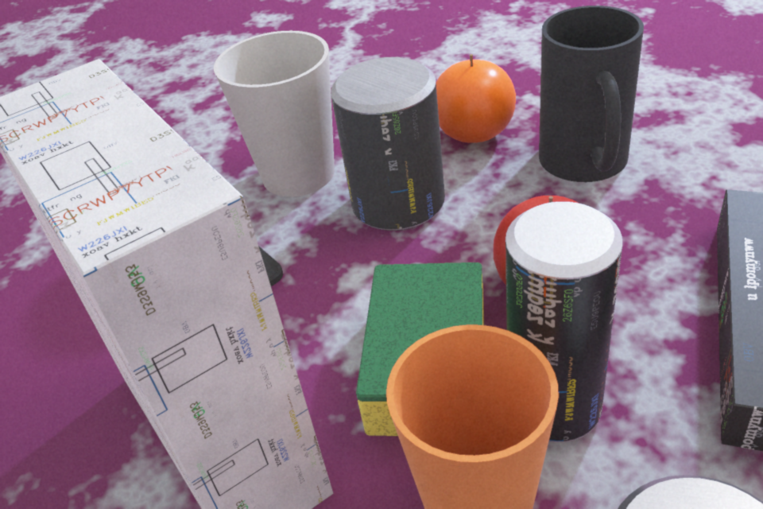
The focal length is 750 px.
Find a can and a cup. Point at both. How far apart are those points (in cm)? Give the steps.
Can: pixel (566, 302), depth ~ 34.3 cm
Cup: pixel (282, 109), depth ~ 55.7 cm
Gap in the image plane ~ 20.3 cm
Depth gap = 55.7 - 34.3 = 21.4 cm
Total distance = sqrt(gap in the image plane**2 + depth gap**2) = sqrt(20.3**2 + 21.4**2) = 29.5 cm
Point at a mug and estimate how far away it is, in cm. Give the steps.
Position in the image: (586, 90)
Edge pixels: (541, 92), (635, 94)
Span in pixels = sqrt((635 - 541)**2 + (94 - 92)**2) = 94 px
Real span ~ 6.8 cm
Distance = focal length * real span / span in pixels = 750 * 6.8 / 94 = 54.3 cm
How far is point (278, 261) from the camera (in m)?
0.564
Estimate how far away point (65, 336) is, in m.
0.531
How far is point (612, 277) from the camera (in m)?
0.344
